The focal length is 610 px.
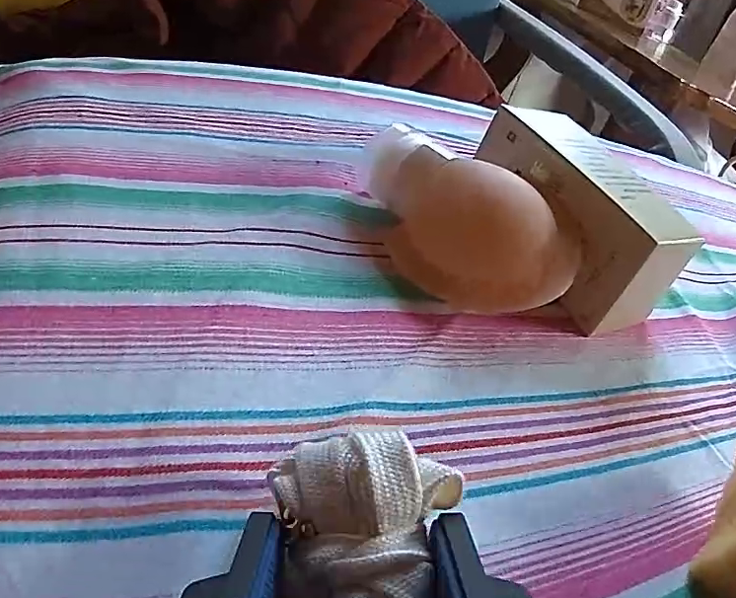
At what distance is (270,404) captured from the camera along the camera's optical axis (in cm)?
15.4

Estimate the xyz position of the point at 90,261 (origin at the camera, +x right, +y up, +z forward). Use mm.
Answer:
(-85, 13, 173)

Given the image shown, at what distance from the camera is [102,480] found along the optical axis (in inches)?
4.79

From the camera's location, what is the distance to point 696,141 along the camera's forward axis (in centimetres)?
97.1

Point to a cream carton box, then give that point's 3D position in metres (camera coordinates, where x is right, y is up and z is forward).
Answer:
(606, 218), at (0.091, 0.032, 0.219)

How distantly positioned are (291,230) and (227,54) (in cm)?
32.2

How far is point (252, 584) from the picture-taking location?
0.086 m

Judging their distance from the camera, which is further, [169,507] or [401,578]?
[169,507]

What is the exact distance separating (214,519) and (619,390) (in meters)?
0.157

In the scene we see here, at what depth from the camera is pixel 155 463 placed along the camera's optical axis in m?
0.129

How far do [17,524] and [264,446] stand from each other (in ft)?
0.205

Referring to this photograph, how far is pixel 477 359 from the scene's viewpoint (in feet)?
0.646

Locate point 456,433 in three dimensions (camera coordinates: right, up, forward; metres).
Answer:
(0.025, -0.038, 0.166)

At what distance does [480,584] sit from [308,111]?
0.855 ft

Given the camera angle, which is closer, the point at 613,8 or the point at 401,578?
the point at 401,578

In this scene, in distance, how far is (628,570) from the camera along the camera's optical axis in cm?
14.7

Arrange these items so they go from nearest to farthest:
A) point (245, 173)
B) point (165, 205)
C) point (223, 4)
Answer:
point (165, 205)
point (245, 173)
point (223, 4)

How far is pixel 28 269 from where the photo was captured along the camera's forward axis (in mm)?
162

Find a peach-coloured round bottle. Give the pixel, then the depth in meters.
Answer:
(482, 238), 0.203 meters
